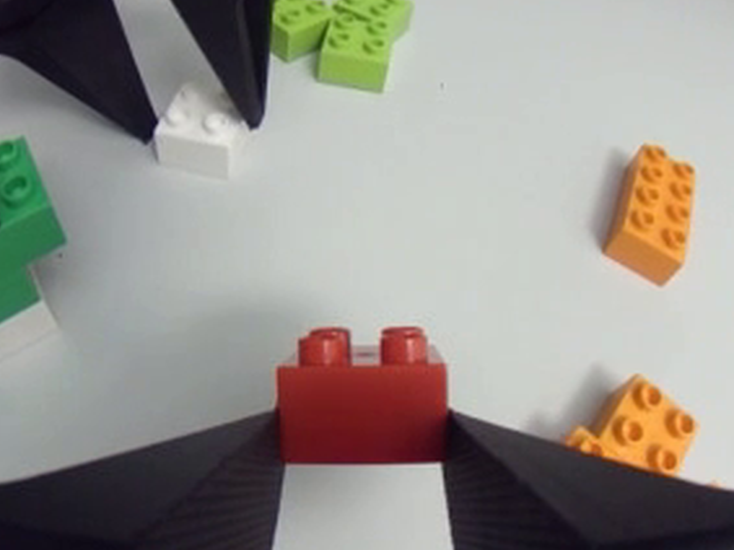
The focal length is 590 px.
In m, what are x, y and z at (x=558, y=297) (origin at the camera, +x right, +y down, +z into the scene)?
(0.074, 0.009, 0.221)

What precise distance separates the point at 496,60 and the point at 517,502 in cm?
28.0

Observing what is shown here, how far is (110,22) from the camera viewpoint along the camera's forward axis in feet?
0.626

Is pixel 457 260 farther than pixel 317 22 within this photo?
No

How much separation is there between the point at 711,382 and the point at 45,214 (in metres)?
0.246

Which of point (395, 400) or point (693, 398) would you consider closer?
point (395, 400)

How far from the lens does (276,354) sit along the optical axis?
0.626ft

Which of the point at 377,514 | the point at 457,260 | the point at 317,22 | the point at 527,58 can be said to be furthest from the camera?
the point at 527,58

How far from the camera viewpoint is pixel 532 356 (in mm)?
205

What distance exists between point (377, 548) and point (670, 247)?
0.162 metres

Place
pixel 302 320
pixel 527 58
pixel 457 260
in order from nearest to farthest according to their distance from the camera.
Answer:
pixel 302 320, pixel 457 260, pixel 527 58

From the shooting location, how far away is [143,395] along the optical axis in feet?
0.577

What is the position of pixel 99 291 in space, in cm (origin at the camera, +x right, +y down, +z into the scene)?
(-9.4, 0.6, 19.2)

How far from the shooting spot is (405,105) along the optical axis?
0.266 m

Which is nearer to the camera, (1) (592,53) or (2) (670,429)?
(2) (670,429)

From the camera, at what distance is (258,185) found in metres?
0.227

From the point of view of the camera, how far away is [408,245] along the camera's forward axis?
223 millimetres

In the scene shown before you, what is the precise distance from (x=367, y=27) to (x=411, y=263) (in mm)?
124

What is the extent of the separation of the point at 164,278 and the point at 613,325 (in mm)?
170

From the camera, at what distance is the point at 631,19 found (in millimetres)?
364

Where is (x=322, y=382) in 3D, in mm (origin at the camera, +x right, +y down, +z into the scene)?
(-8, 20, 110)

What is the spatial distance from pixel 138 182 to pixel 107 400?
0.296 ft

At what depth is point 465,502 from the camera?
0.091m
